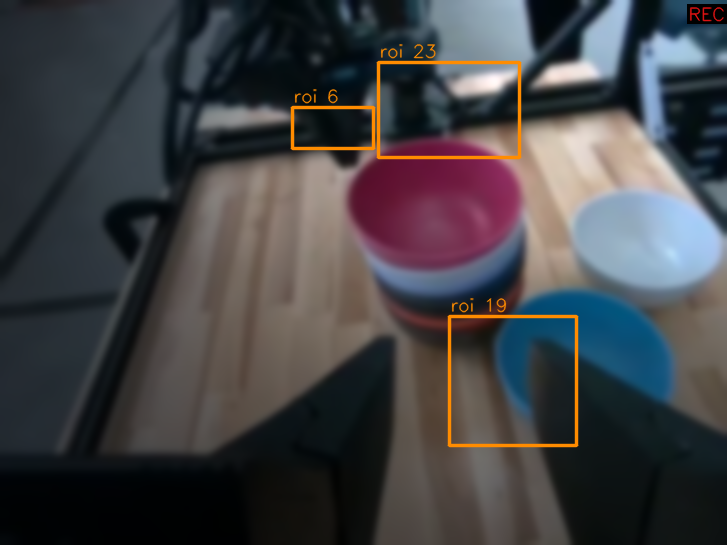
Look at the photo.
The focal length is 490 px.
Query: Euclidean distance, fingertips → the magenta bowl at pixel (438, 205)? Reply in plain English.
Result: That's about 37.6 centimeters.
